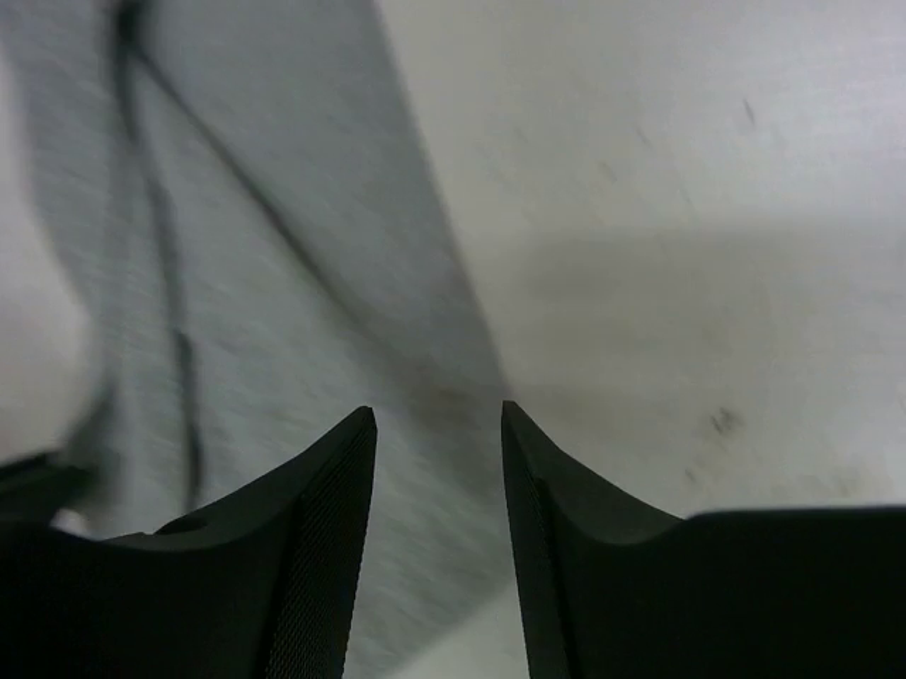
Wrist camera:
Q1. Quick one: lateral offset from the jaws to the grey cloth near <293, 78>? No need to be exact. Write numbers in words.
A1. Five centimetres left

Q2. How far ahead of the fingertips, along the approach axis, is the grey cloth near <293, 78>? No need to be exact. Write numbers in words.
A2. Eleven centimetres

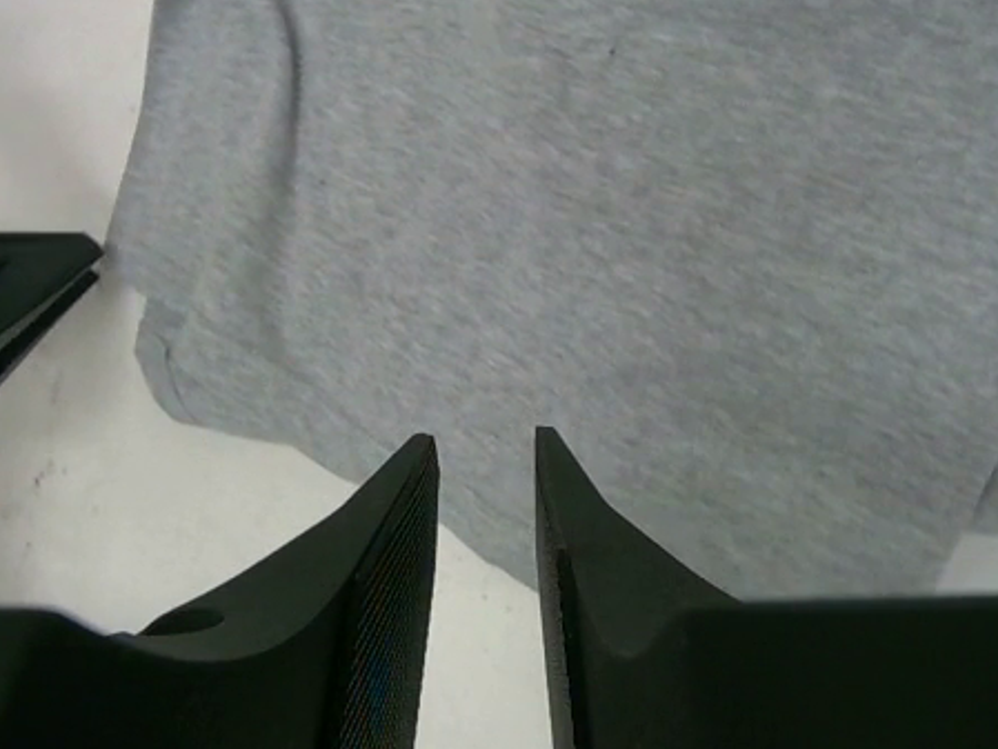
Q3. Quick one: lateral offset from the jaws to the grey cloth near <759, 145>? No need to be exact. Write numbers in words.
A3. Seven centimetres right

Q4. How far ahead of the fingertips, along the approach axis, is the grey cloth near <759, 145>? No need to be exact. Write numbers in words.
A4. Eleven centimetres

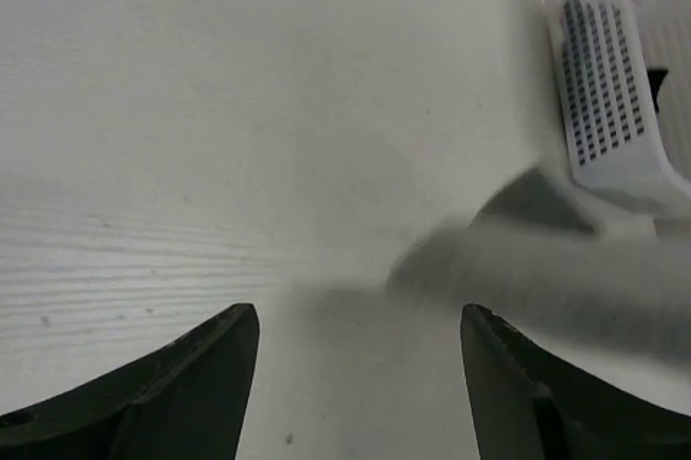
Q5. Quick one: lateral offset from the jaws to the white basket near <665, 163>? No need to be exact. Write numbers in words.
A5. Twenty-six centimetres right

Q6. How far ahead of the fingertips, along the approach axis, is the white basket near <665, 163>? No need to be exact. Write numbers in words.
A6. Twenty-nine centimetres

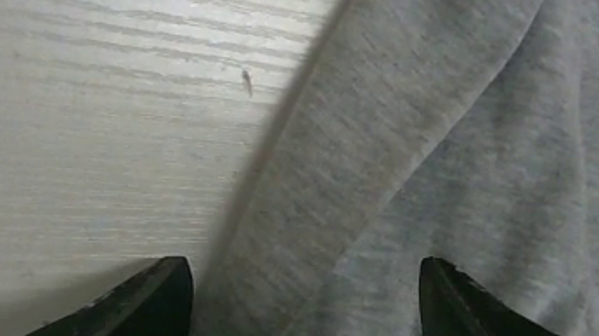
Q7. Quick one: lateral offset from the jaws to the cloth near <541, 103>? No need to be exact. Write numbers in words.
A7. Six centimetres right

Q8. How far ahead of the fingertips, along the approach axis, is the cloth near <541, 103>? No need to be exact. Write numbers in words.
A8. Five centimetres

